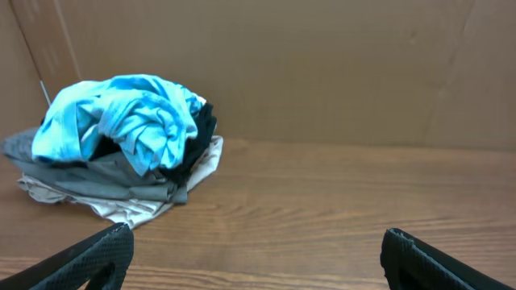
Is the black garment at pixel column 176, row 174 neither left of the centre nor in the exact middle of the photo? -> No.
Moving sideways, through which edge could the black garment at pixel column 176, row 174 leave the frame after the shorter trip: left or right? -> Left.
